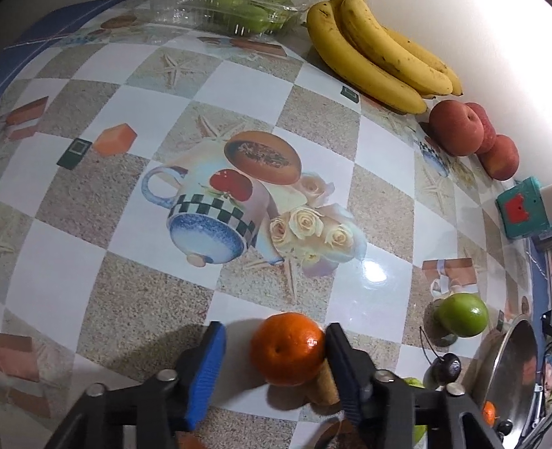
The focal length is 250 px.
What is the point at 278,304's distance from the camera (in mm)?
133

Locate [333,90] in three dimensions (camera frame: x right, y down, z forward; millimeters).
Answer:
(55, -132, 216)

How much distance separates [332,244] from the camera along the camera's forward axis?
0.512 feet

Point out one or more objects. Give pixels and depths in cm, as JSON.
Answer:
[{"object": "patterned tablecloth", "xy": [63, 259], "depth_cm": 10.5}, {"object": "small brown fruit", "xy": [325, 386], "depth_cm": 10.3}]

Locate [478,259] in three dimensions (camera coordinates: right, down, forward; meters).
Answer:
(0.222, 0.028, 0.208)

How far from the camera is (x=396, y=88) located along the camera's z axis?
0.216m

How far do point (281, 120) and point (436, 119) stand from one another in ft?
0.662

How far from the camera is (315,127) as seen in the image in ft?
0.616

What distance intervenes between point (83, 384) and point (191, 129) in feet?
0.560

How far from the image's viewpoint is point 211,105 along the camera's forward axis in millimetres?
168

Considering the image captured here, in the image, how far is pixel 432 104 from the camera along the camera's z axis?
0.298 metres

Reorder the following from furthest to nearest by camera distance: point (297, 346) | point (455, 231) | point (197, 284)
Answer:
1. point (455, 231)
2. point (197, 284)
3. point (297, 346)

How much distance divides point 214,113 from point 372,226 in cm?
13.9

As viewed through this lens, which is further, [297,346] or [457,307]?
[457,307]

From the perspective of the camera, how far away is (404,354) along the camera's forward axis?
0.476 feet

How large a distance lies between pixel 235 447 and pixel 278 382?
55mm

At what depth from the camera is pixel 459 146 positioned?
9.15 inches

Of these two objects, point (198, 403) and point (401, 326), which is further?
point (401, 326)
